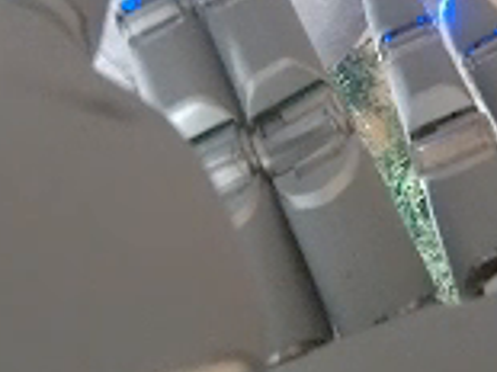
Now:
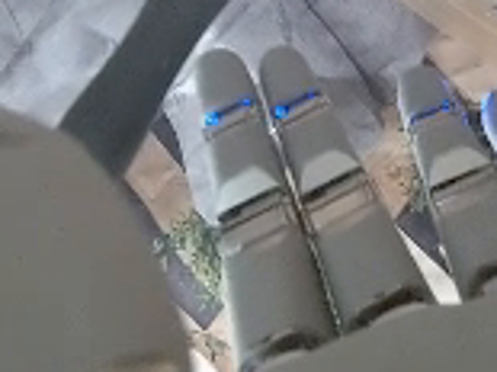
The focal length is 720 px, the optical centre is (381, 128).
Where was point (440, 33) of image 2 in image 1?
out of view
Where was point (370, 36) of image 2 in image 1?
out of view
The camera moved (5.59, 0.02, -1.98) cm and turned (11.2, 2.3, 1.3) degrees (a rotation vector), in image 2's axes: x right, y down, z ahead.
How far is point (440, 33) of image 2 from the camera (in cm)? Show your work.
In image 1: out of view, so can't triangulate
Depth by eye ≈ 64.5 cm
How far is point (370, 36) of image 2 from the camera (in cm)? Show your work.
In image 1: out of view, so can't triangulate
Depth by eye ≈ 66.9 cm
